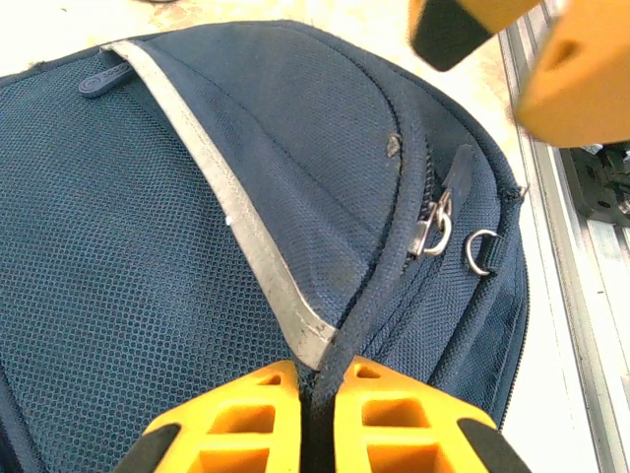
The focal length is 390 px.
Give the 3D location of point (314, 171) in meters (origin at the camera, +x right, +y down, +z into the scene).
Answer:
(0.001, -0.015, 0.090)

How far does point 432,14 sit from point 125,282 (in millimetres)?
126

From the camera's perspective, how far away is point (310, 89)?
10.1cm

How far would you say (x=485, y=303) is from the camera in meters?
0.100

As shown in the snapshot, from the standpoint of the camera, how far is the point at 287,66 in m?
0.113

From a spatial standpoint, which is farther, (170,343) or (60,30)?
(60,30)

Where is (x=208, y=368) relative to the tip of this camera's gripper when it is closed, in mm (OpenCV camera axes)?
(-31, 5, 18)

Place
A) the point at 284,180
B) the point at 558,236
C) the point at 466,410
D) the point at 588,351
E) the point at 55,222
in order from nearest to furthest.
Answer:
the point at 466,410 → the point at 284,180 → the point at 55,222 → the point at 588,351 → the point at 558,236

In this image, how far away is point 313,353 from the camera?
0.234 feet

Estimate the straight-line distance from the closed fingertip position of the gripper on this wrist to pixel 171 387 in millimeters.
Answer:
45

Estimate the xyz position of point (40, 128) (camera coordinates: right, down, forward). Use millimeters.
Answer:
(-126, -49, 177)

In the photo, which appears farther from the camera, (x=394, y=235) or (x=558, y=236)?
(x=558, y=236)

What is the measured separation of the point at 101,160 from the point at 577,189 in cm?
34.6

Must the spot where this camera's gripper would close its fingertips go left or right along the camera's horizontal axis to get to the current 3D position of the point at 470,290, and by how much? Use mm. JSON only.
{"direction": "right", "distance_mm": 41}

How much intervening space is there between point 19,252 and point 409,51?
39.8 centimetres

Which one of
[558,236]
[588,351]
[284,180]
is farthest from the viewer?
[558,236]

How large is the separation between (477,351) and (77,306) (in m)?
0.128

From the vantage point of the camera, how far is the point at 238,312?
0.119m

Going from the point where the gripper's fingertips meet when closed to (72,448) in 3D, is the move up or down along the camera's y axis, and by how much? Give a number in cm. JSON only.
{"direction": "down", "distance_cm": 2.6}

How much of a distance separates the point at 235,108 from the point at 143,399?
9.8 centimetres

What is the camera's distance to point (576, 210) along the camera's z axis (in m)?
0.312

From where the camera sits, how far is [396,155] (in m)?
0.077

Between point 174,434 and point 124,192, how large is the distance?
11.3cm

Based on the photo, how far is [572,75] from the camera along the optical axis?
6.3cm

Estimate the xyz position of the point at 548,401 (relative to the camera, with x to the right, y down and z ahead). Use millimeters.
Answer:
(141, 99, 225)

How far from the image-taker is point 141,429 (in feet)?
0.346

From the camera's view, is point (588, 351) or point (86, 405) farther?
point (588, 351)
